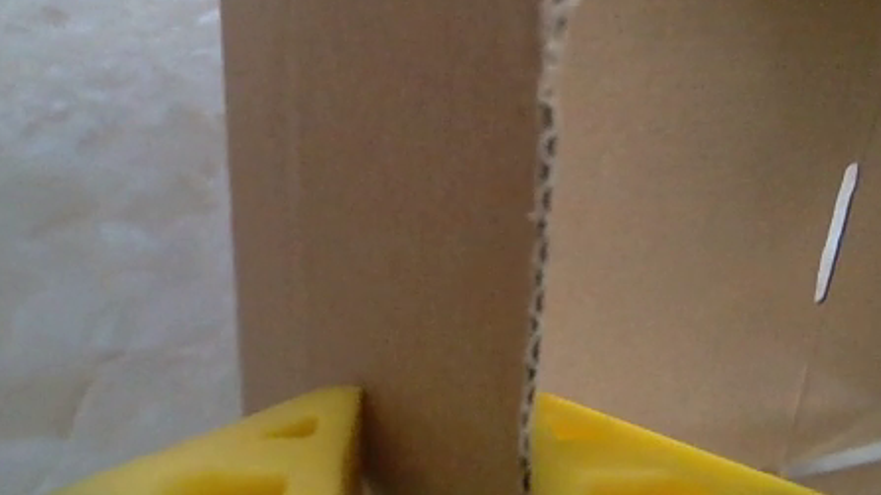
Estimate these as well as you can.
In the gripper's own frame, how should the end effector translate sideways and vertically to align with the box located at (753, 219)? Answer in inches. 3in to the right and 1in down.
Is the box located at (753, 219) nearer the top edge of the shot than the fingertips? Yes.
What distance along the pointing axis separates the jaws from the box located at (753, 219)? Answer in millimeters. Around 96mm.
